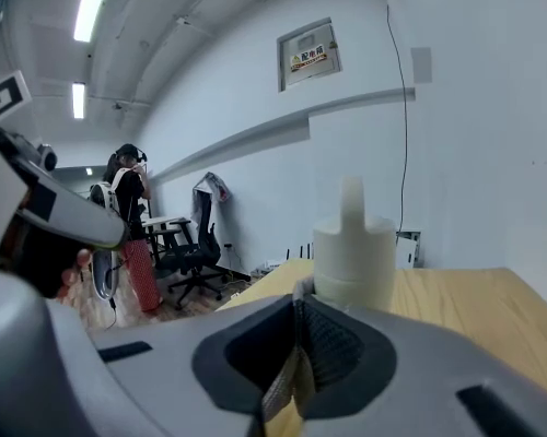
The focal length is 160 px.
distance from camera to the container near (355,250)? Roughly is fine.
Roughly 3 inches.
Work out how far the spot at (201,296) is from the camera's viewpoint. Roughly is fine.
I'd say 58 inches.
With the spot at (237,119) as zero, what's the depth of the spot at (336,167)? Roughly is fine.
I'd say -14 inches.
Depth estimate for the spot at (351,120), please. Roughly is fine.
31 inches.
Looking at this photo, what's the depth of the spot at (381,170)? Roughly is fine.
The spot at (381,170) sits about 30 inches away.
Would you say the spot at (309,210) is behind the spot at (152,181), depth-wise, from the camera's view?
Nope
